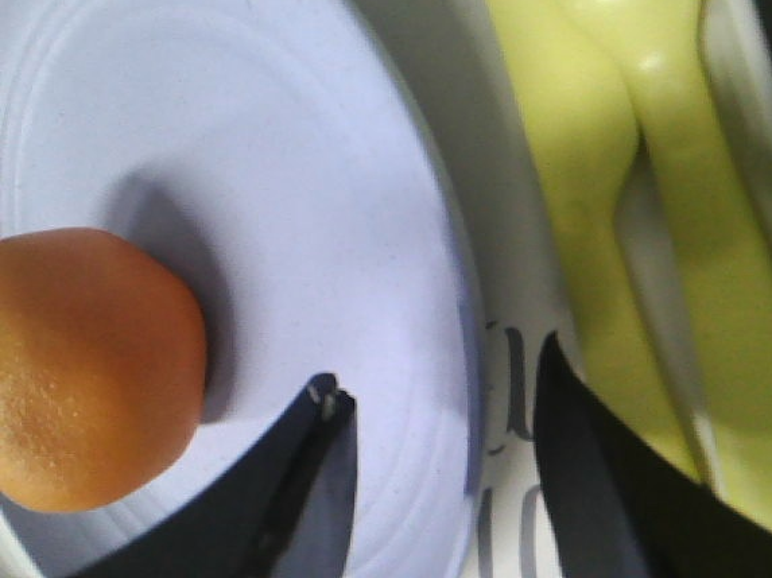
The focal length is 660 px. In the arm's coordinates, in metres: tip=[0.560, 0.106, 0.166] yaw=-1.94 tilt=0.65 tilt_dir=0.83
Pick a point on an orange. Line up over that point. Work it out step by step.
Orange: pixel (89, 369)
Going straight down, the gripper lands at: (534, 365)
Gap right in the picture ≈ -0.089 m
Gap up in the picture ≈ -0.001 m
Picture right, in the arm's axes = (cos(yaw), sin(yaw)) = (cos(-1.94), sin(-1.94)) = (-0.361, -0.933)
Picture up, in the arm's axes = (-sin(yaw), cos(yaw)) = (0.933, -0.361)
Move = gap right * picture right + gap up * picture up = -0.089 * (-0.361, -0.933) + (-0.001) * (0.933, -0.361) = (0.031, 0.083) m
New position = tip + move = (0.560, 0.106) + (0.031, 0.083) = (0.591, 0.189) m
Length of the move = sqrt(0.031^2 + 0.083^2) = 0.089 m
Lined up already (within 0.02 m)? 0.089 >= 0.02, so no
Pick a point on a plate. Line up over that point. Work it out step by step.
Plate: pixel (309, 201)
Going straight down, the gripper lands at: (534, 365)
Gap right in the picture ≈ -0.061 m
Gap up in the picture ≈ 0.034 m
Picture right, in the arm's axes = (cos(yaw), sin(yaw)) = (cos(-1.94), sin(-1.94)) = (-0.361, -0.933)
Picture up, in the arm's axes = (-sin(yaw), cos(yaw)) = (0.933, -0.361)
Move = gap right * picture right + gap up * picture up = -0.061 * (-0.361, -0.933) + 0.034 * (0.933, -0.361) = (0.054, 0.045) m
New position = tip + move = (0.560, 0.106) + (0.054, 0.045) = (0.614, 0.151) m
Length of the move = sqrt(0.054^2 + 0.045^2) = 0.070 m
Lined up already (within 0.02 m)? 0.070 >= 0.02, so no
